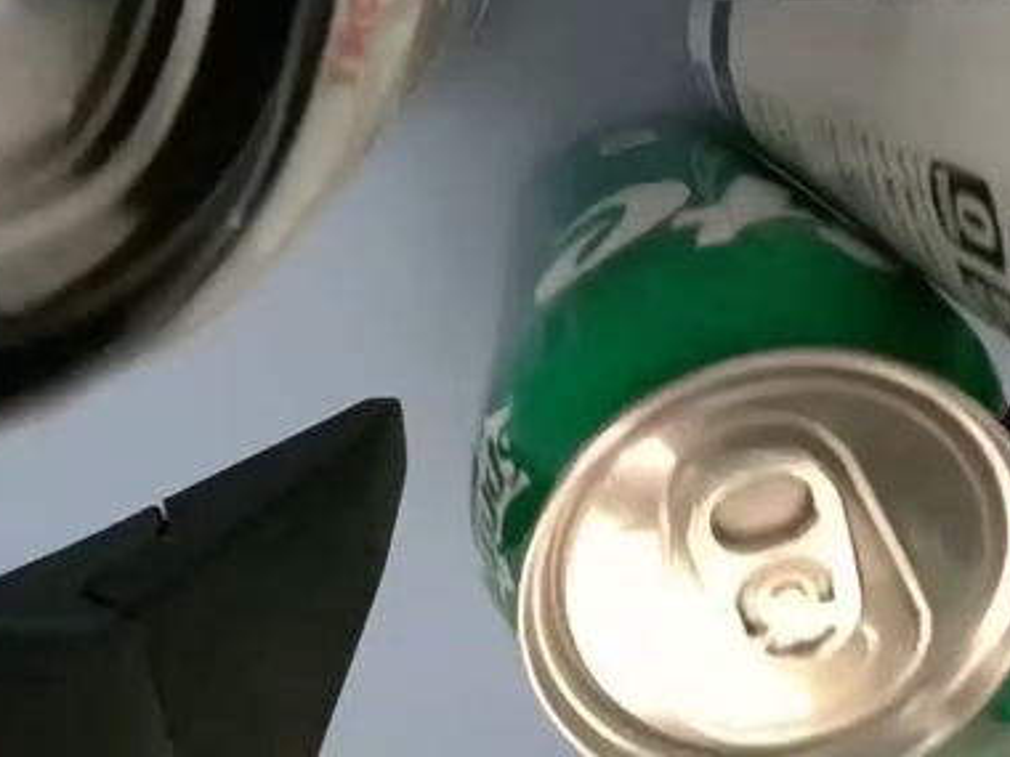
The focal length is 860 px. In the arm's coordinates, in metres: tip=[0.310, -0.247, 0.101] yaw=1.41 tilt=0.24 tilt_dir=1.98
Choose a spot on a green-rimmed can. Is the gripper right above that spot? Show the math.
Green-rimmed can: at (758, 521)
Going straight down, the gripper lands at: (706, 435)
Offset right in the picture ≈ -0.002 m
Offset up in the picture ≈ 0.002 m
Picture right, in the arm's axes = (cos(yaw), sin(yaw)) = (cos(1.41), sin(1.41)) = (0.160, 0.987)
Picture up, in the arm's axes = (-sin(yaw), cos(yaw)) = (-0.987, 0.160)
Move = offset right * picture right + offset up * picture up = -0.002 * (0.160, 0.987) + 0.002 * (-0.987, 0.160) = (-0.002, -0.002) m
New position = tip + move = (0.310, -0.247) + (-0.002, -0.002) = (0.308, -0.249) m
Length of the move = sqrt((-0.002)^2 + (-0.002)^2) = 0.003 m
Lined up (within 0.02 m)? 0.003 < 0.02, so yes
